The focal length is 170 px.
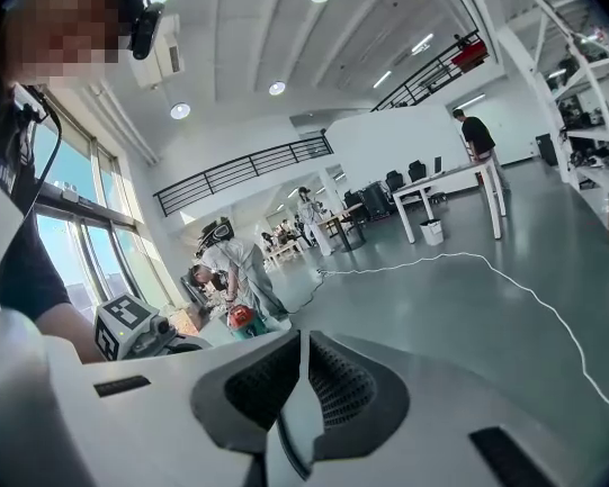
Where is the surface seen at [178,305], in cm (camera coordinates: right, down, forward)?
(-281.7, 135.2, 315.7)

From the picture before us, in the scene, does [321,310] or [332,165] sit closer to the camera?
[321,310]

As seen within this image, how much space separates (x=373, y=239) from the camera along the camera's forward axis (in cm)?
333.0

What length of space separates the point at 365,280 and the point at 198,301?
428.1 cm

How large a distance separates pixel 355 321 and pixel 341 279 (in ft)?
3.13

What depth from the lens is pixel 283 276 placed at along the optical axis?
3.96 metres

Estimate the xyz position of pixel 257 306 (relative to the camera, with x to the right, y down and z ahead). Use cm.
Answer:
(-56.6, 74.8, 191.4)

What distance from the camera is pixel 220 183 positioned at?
482.1 centimetres

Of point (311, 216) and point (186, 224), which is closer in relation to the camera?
point (311, 216)

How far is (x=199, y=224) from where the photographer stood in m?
5.13

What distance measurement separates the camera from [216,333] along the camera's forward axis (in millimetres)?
2365

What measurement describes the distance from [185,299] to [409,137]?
6.69m

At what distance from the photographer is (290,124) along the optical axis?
5.77 m

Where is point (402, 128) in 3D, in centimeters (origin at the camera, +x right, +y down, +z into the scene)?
(248.9, -297.1, 358.7)

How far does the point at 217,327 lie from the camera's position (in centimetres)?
257.4

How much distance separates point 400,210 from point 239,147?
5.33 meters

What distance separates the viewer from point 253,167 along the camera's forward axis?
5.21 meters

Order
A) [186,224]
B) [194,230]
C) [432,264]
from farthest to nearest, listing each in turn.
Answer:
[194,230]
[186,224]
[432,264]

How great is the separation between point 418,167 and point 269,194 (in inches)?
183.24

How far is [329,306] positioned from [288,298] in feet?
2.89

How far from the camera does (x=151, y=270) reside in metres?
2.96

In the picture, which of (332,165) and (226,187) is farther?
(332,165)

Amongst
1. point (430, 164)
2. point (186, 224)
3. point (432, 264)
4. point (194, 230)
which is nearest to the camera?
point (432, 264)
